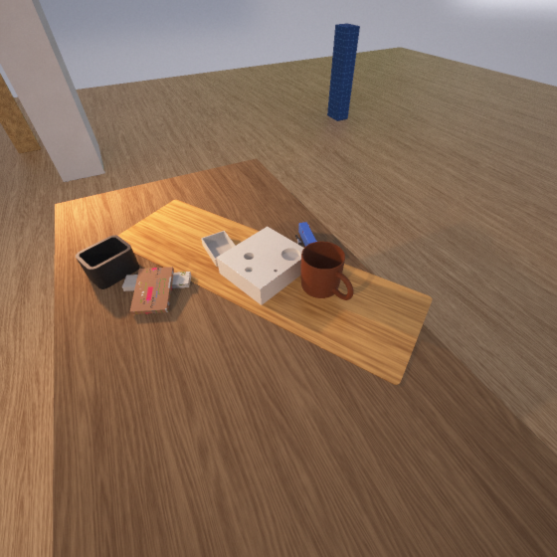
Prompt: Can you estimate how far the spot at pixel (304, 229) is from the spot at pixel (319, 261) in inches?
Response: 4.3 inches.

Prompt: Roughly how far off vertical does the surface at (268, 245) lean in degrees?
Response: 90°.

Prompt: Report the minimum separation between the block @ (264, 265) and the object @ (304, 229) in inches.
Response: 1.3 inches.

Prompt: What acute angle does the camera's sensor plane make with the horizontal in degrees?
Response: 45°.

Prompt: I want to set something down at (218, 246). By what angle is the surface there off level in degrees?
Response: 1°.

